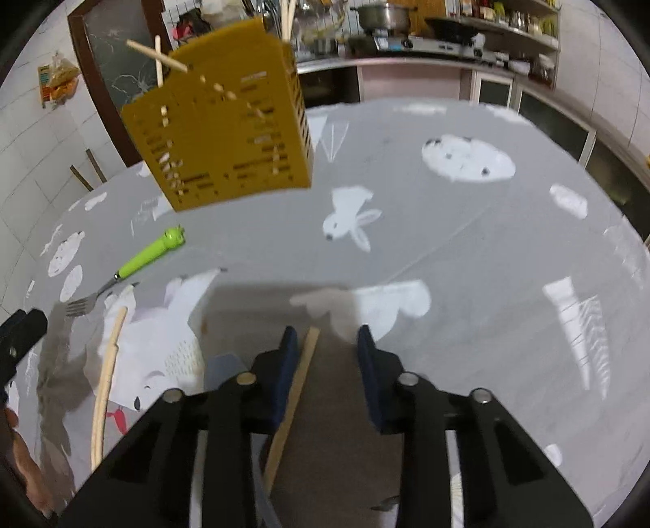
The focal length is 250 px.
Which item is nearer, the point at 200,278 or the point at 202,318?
the point at 202,318

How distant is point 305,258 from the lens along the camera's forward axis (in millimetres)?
164

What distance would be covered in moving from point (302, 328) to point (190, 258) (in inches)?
4.47

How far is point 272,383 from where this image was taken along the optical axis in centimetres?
7.8

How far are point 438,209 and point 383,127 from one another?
0.149 metres

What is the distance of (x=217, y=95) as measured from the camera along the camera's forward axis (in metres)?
0.140

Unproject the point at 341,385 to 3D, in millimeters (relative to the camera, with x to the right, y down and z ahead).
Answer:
(8, 59, 114)

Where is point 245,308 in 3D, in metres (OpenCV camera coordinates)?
(-0.049, 0.026, 0.147)

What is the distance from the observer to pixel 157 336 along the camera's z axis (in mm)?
141

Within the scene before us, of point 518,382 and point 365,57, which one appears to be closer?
point 518,382

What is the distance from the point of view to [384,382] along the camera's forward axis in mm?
78

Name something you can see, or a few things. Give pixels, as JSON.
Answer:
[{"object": "single pale wooden chopstick", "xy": [299, 378]}]

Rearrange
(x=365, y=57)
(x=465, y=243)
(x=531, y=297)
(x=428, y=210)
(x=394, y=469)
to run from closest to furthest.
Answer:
(x=394, y=469) → (x=531, y=297) → (x=465, y=243) → (x=428, y=210) → (x=365, y=57)

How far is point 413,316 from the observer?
5.11 inches

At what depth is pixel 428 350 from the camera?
0.117m

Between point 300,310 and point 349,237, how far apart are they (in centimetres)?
6.1

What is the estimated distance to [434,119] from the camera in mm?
265
